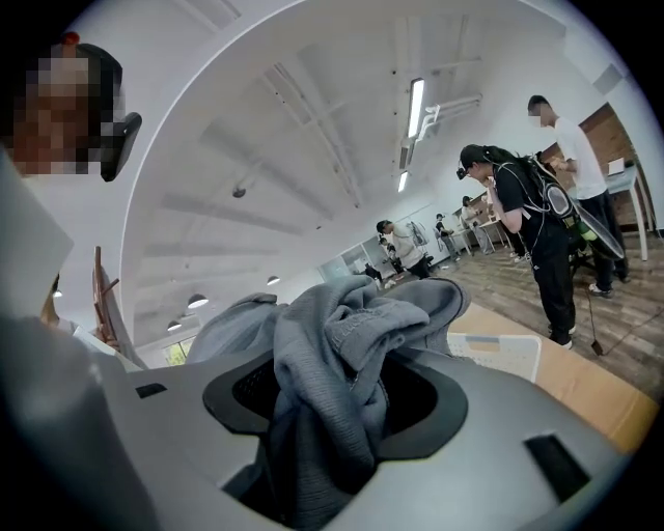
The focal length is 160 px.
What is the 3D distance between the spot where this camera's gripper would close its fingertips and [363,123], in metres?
3.356

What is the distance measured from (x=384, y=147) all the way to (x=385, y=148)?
6.2 centimetres

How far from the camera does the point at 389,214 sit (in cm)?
556.5

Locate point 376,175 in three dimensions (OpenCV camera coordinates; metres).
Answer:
(1.247, -2.647, 4.137)

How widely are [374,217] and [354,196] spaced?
1.495m

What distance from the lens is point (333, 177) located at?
3.440 meters

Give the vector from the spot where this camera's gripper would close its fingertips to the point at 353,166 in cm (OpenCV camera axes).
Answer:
(47.7, -243.2, 324.9)

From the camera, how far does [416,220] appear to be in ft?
17.296

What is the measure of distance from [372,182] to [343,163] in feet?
6.091

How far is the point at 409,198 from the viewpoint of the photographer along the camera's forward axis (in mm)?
5199

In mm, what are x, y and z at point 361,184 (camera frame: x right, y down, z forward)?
(837, -2449, 4327)

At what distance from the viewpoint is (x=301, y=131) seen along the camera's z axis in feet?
6.241

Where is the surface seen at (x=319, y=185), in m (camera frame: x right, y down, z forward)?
(-0.348, -1.932, 3.484)

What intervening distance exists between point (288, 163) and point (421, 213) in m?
4.848

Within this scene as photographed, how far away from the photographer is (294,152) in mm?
2278

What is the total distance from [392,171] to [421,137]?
2.250m

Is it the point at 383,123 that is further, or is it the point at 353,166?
the point at 353,166

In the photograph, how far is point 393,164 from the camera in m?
3.819

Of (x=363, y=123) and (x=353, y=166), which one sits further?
(x=353, y=166)

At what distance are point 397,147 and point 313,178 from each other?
7.132 feet

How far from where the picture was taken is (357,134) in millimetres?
2403

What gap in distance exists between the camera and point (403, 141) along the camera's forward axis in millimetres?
2299
